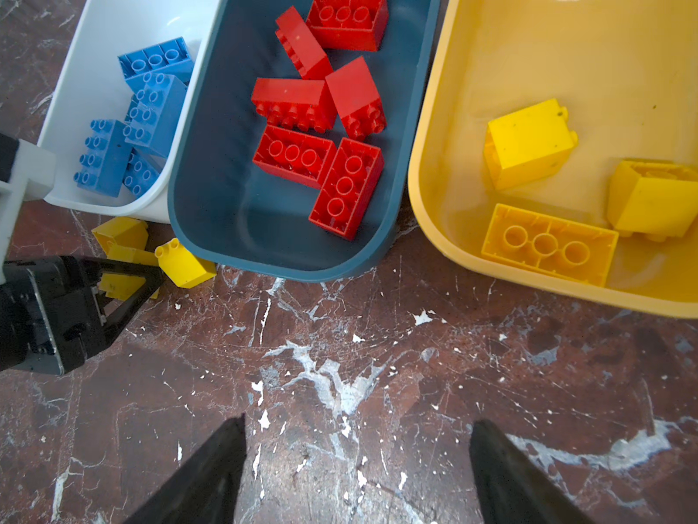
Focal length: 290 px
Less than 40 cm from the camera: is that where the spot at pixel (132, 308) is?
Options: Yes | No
Yes
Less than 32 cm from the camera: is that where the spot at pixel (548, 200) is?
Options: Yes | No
Yes
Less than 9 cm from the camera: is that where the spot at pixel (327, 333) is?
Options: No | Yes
No
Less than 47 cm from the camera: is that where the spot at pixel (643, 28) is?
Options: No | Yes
Yes
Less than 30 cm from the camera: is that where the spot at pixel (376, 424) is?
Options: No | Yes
Yes
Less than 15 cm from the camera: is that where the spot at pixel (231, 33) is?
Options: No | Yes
No
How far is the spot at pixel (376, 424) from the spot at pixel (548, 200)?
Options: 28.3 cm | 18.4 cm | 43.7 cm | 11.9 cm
18.4 cm
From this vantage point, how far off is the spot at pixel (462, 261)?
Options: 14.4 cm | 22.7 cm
14.4 cm
